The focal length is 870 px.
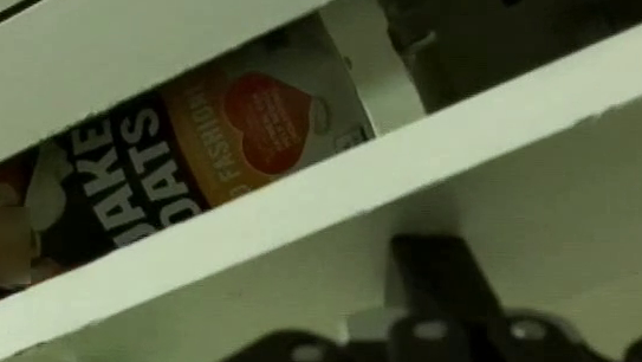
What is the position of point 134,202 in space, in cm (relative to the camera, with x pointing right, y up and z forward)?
(-8.0, -0.9, 36.6)

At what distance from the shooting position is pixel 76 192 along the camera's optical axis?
0.369 meters

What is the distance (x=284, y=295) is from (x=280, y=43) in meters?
0.191

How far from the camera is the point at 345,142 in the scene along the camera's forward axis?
1.161 feet

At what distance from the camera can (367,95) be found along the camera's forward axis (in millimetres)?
328

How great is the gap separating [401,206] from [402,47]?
0.176 metres

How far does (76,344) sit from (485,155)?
0.297 feet

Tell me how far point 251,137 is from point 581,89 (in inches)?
8.29

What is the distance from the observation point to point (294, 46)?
34.8 cm

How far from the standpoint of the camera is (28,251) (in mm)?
377

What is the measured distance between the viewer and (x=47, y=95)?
12.39 inches

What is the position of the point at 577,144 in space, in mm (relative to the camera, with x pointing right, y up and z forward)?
(46, 6, 159)

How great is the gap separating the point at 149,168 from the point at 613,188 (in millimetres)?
234

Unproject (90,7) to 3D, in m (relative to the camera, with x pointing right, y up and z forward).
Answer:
(-0.082, 0.062, 0.306)

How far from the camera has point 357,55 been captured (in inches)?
12.78

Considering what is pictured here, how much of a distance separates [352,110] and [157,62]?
8.3 cm

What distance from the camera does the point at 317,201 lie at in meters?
0.168

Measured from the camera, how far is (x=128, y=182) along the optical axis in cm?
36.5
